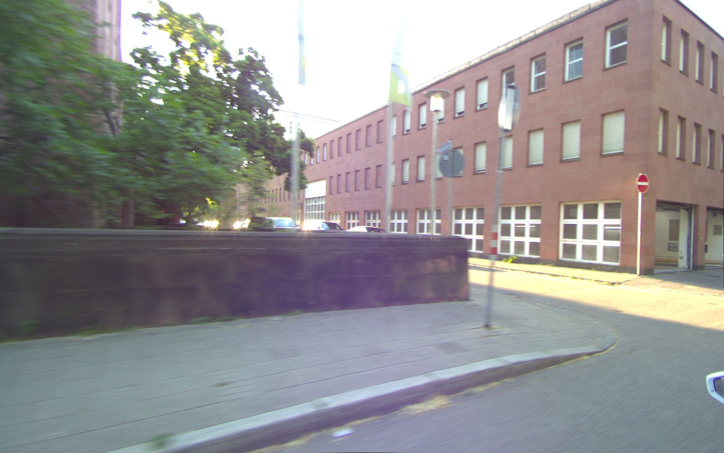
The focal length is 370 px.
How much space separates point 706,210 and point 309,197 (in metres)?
29.0

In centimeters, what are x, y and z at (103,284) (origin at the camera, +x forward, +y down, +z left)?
(434, 62, 305)

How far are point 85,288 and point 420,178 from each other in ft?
62.9

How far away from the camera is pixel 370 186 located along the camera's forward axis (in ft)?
87.9

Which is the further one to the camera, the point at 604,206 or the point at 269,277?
the point at 604,206

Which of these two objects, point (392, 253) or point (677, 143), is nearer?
point (392, 253)

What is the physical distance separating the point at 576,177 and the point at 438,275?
1021 cm

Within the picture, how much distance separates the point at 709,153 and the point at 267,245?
1909 centimetres

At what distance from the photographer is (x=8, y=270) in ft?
12.8

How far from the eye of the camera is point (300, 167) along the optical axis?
1623 centimetres

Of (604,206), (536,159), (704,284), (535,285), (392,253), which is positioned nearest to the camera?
(392,253)

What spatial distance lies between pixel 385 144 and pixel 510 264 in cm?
952

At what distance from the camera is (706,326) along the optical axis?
5.91 meters

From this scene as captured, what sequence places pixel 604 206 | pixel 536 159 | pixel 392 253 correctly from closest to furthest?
1. pixel 392 253
2. pixel 604 206
3. pixel 536 159

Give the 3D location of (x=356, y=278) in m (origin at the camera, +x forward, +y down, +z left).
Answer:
(6.06, 0.76, 0.13)

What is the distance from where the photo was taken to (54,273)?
409 cm

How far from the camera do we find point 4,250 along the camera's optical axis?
3.87 meters

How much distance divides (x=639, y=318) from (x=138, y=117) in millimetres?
9551

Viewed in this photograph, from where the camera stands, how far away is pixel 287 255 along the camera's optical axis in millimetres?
5469

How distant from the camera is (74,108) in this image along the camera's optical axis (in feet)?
22.8

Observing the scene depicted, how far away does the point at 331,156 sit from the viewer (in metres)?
32.0

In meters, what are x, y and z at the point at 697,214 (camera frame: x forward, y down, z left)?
(18.21, -0.68, -16.33)

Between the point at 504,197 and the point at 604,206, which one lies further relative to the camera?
the point at 504,197
